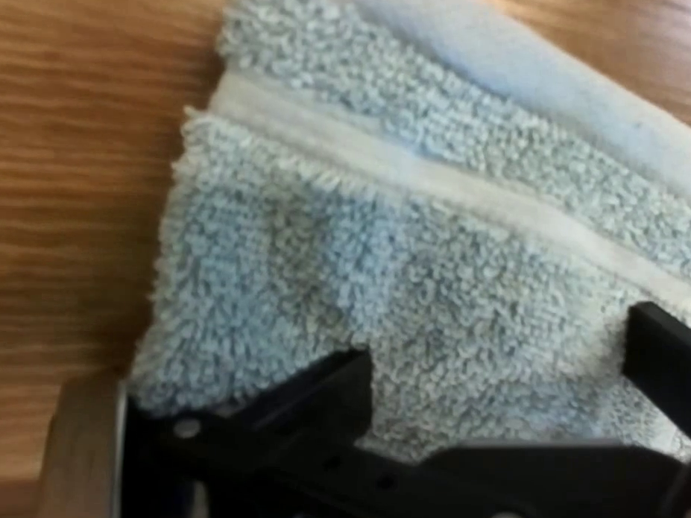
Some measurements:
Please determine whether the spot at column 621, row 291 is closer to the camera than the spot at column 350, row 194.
No.

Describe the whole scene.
A light blue-grey towel with smooth pale bands rests on a brown wood-grain surface. Black gripper parts reach in from the bottom and right edges. A blurry brownish object is at the lower left.

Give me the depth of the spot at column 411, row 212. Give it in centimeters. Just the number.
12.7

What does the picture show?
A pale blue-grey terry towel lies on a wood-grain surface, with black gripper parts in front of it.

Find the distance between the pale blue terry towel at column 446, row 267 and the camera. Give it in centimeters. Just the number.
13.2

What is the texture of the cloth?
Fuzzy, looped terry pile

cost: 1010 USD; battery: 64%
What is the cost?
The cost is 1010 USD.

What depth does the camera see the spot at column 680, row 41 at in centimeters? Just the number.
14.5

